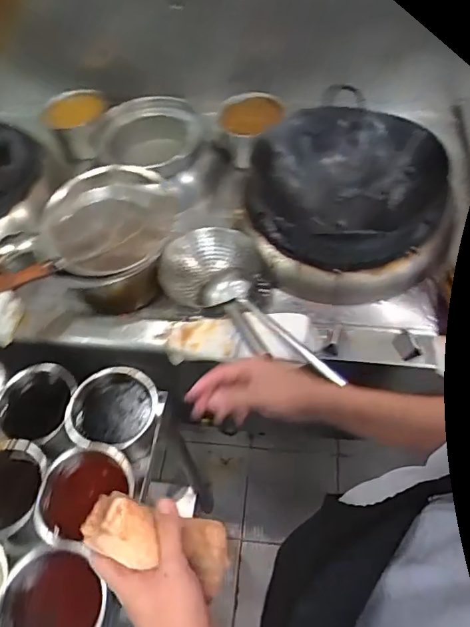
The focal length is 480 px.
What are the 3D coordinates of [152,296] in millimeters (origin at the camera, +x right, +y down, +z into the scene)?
(-198, -40, 1139)

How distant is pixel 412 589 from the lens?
0.807 feet

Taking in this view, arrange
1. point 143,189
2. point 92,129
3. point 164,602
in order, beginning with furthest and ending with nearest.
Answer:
point 92,129 > point 143,189 > point 164,602

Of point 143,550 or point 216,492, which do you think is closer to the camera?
point 143,550

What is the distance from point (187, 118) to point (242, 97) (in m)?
0.196

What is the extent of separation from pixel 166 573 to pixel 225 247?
813mm

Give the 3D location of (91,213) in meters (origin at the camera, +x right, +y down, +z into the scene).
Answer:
(-0.344, -0.240, 1.147)

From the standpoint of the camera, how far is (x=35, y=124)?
1393 millimetres

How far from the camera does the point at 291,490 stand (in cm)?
162.5

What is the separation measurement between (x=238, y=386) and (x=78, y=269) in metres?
0.588

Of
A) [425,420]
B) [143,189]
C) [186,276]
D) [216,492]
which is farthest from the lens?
[216,492]

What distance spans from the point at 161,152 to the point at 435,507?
1.359 meters

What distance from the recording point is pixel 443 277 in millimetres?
1137

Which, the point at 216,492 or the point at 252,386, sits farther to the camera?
the point at 216,492

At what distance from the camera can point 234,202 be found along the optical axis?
4.920ft

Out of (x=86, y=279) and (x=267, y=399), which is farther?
(x=86, y=279)

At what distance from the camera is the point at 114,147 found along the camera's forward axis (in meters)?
1.366

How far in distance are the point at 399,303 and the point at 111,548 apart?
2.790 ft

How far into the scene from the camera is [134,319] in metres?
1.122

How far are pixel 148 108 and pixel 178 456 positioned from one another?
3.621 ft

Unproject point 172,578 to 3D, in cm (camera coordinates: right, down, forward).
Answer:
(-5.1, 21.9, 39.5)

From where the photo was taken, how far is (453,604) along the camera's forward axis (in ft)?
0.711

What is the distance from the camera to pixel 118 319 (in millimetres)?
1118
